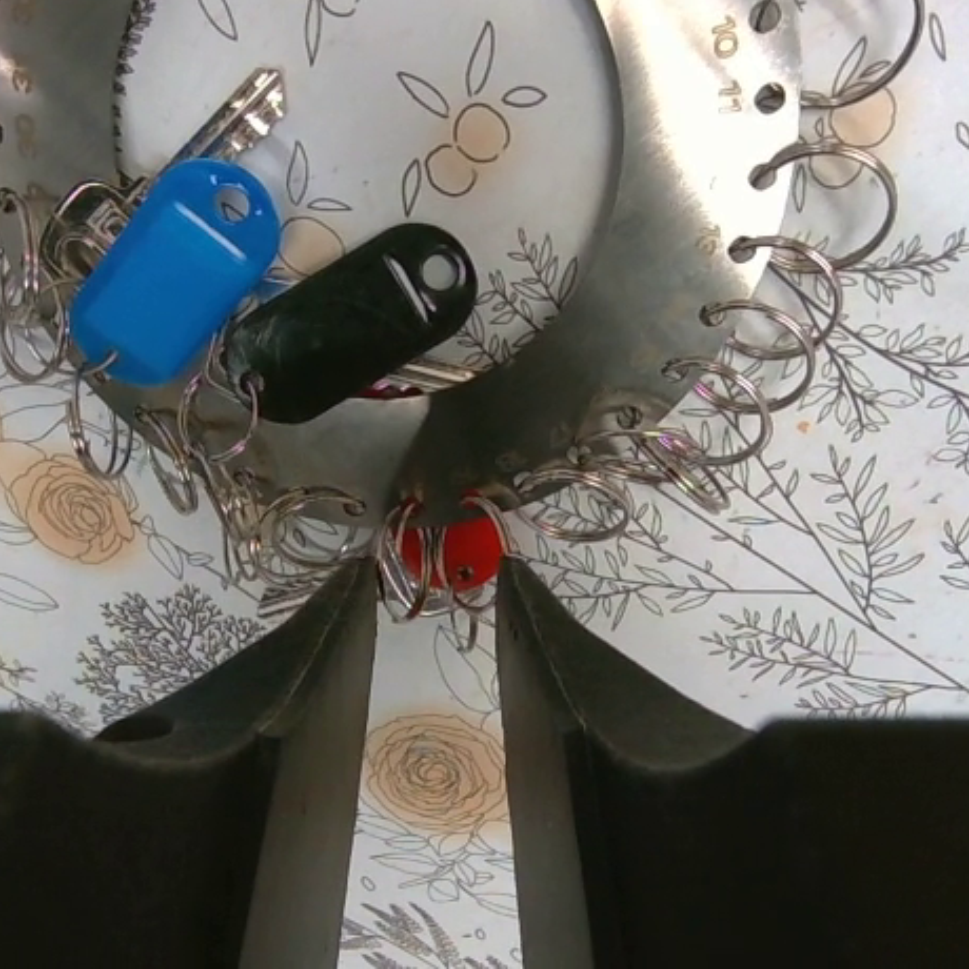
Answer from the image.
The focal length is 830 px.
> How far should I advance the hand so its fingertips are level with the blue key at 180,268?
37 mm
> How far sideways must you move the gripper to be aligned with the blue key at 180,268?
Left 44 mm
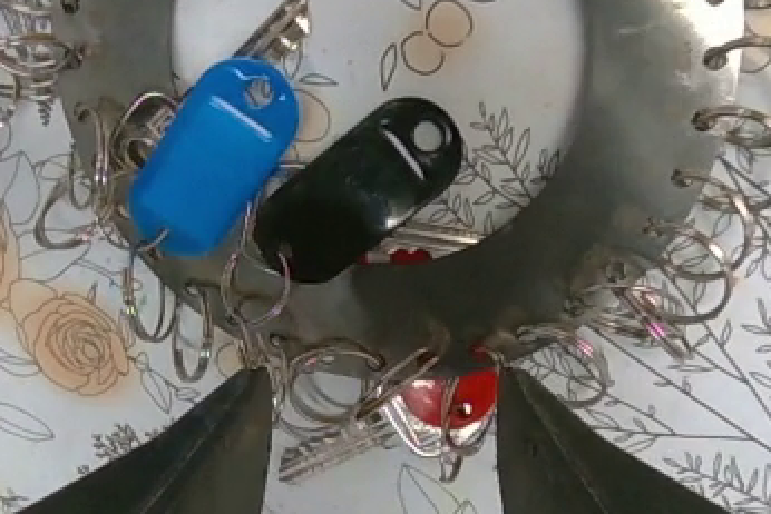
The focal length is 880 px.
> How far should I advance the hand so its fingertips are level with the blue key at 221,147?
54 mm
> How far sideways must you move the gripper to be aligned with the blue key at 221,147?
Left 33 mm
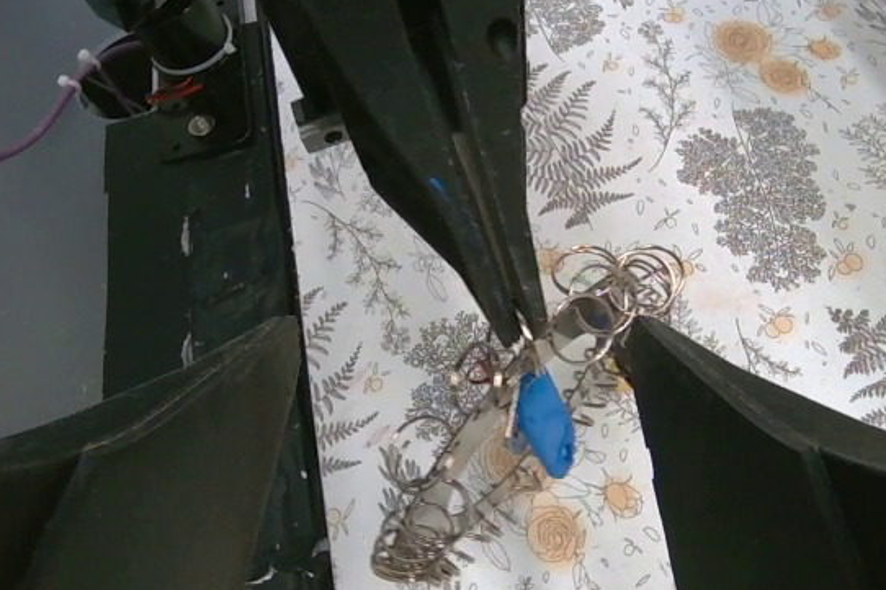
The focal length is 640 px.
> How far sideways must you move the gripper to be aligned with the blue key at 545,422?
Right 23 mm
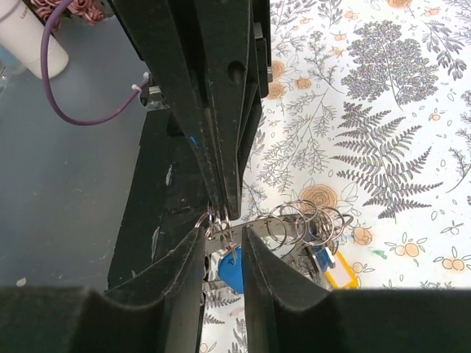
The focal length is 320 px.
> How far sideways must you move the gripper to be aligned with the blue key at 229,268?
Right 4 mm
